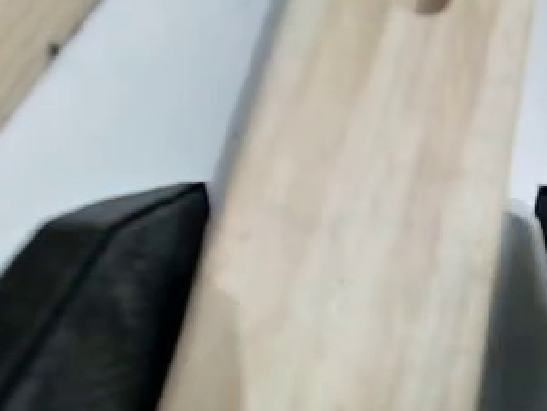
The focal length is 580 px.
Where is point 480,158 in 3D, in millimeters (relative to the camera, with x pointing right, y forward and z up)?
(31, 84, 7)

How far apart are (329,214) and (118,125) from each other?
0.05 metres

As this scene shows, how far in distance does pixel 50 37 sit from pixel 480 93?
0.08 m

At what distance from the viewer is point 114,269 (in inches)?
2.89

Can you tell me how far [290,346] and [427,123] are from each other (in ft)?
0.12

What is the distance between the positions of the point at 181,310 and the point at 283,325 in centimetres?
2.0

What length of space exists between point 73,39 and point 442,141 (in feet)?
0.24

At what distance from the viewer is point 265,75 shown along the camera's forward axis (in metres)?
0.09

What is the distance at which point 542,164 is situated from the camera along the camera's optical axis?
0.11 m

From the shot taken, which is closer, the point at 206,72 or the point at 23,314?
the point at 23,314

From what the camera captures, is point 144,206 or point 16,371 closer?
point 16,371

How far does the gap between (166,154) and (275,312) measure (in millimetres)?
44

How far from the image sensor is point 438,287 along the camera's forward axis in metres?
0.08

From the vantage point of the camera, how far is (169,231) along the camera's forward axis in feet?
0.29

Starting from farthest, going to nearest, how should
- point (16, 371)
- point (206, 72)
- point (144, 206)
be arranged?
point (206, 72) > point (144, 206) > point (16, 371)

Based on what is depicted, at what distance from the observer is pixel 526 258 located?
0.10 meters

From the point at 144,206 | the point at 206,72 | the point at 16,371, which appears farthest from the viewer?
the point at 206,72

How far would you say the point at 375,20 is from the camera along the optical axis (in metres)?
0.09

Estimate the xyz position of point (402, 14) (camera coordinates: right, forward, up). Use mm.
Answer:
(21, 90, 31)

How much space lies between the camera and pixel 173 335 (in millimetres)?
89

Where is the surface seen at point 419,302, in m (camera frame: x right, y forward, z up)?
(0.020, 0.078, -0.013)

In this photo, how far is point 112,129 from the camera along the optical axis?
0.11 metres
